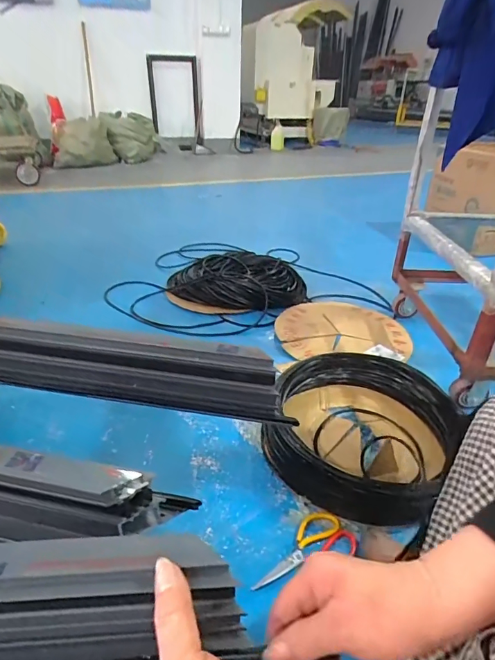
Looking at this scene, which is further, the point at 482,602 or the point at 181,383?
the point at 181,383

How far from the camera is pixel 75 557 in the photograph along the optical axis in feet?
0.83

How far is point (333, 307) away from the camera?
1.61 metres

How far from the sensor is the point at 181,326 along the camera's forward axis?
1472 mm

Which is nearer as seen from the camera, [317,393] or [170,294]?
[317,393]

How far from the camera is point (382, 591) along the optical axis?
250 millimetres

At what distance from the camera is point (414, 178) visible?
1301 millimetres

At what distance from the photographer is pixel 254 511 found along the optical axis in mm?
857

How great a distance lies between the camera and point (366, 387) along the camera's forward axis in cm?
118.2

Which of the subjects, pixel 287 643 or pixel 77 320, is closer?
pixel 287 643

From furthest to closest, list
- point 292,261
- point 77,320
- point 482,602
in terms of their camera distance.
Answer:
point 292,261, point 77,320, point 482,602

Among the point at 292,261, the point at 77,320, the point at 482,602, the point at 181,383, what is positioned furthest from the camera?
the point at 292,261

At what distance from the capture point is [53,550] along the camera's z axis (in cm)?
25.5

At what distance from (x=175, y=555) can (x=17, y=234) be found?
2.28m

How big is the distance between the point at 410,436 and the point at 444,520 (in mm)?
543

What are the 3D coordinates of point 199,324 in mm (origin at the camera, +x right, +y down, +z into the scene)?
(-173, -19, 1469)

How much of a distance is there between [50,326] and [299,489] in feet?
2.06

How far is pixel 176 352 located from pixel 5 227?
200.4 cm

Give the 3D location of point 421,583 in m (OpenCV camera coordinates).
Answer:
(0.108, 0.158, 0.255)

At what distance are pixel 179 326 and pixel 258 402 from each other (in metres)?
1.04

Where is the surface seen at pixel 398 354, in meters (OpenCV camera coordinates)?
(0.497, 0.081, 1.343)

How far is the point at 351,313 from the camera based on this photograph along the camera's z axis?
5.190 feet

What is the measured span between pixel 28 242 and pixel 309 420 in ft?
6.17
